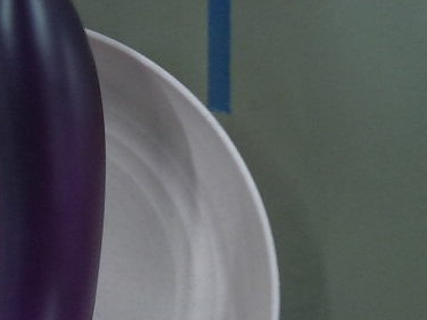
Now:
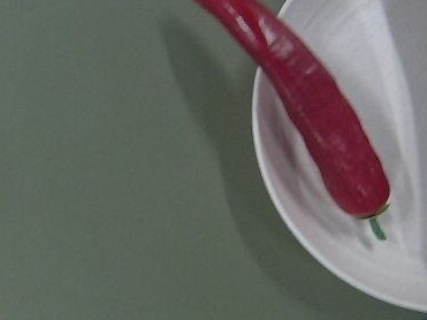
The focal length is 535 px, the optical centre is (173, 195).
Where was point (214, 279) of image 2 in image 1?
out of view
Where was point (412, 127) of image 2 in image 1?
out of view
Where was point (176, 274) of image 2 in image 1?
out of view
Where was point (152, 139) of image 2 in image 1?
out of view
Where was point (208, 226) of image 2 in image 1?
out of view
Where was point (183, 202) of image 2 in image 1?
out of view
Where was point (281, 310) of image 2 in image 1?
out of view
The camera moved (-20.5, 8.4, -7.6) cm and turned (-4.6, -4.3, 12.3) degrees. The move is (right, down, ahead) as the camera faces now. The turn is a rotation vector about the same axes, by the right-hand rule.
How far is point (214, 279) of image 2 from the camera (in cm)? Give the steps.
In image 1: out of view, so can't triangulate
Estimated depth ≈ 34.2 cm
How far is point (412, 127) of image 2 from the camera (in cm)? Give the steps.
In image 1: out of view, so can't triangulate
Estimated depth ≈ 32.0 cm
